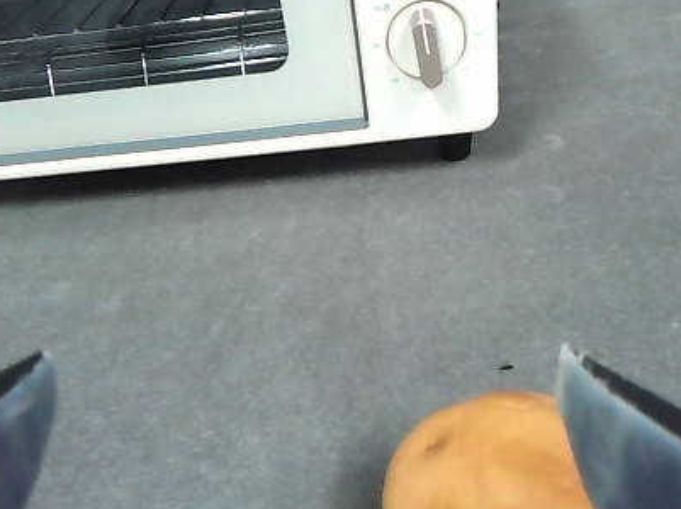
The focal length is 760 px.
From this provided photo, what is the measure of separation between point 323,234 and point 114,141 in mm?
122

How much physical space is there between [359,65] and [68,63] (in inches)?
5.63

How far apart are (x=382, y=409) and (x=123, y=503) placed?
0.095 m

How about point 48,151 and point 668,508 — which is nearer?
point 668,508

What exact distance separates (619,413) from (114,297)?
0.279 meters

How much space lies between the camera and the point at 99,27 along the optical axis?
14.16 inches

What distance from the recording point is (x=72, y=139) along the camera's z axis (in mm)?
394

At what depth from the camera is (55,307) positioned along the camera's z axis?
353 mm

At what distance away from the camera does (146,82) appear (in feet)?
1.232

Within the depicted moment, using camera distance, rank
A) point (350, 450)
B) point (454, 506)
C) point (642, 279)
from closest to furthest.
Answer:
point (454, 506) → point (350, 450) → point (642, 279)

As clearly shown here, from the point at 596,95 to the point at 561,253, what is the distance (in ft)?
0.519

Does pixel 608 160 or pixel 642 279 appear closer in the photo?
pixel 642 279

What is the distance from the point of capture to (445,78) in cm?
36.5

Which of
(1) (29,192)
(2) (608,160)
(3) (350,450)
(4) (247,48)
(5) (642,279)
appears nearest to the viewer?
(3) (350,450)

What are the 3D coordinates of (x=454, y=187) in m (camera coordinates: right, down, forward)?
(0.059, -0.035, 0.395)

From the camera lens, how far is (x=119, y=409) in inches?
11.63

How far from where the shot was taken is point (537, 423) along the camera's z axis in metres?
0.195

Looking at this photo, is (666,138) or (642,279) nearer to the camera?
(642,279)

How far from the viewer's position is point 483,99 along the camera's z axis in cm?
37.4

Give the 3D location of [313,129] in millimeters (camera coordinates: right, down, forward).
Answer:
(-14, -64, 387)

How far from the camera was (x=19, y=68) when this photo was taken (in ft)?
1.224

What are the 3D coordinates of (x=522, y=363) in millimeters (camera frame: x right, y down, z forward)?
(68, 41, 291)

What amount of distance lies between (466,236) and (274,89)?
119 millimetres
